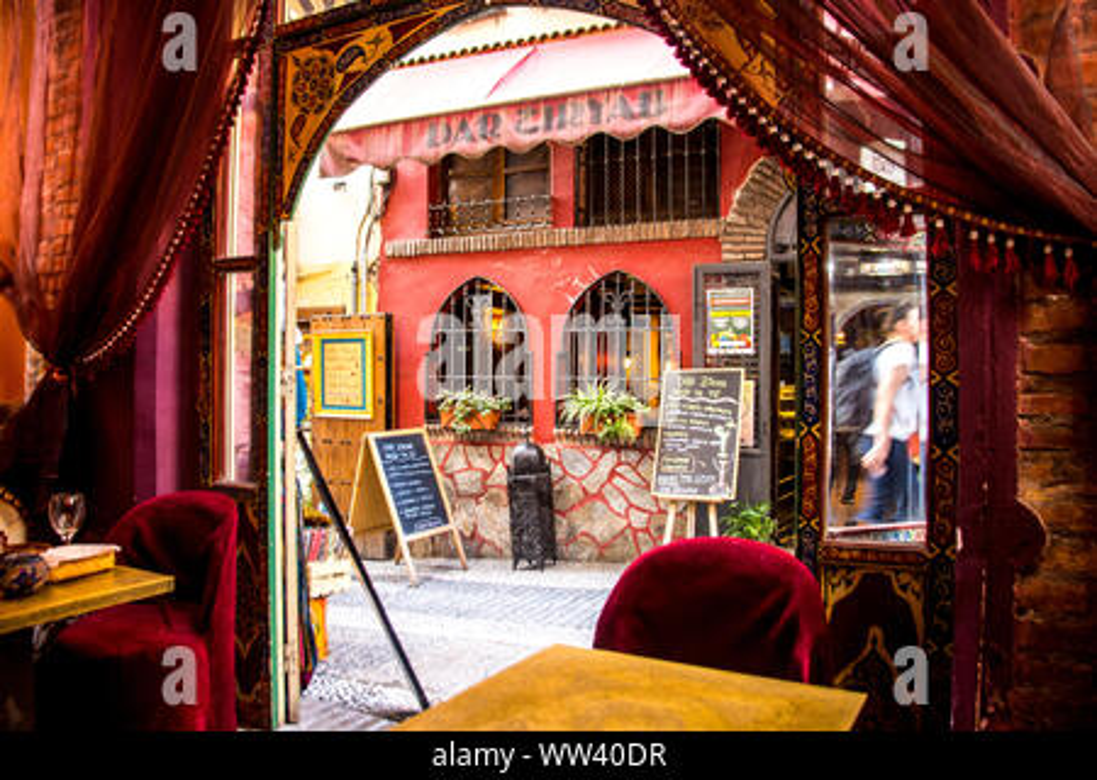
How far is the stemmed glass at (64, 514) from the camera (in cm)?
280.3
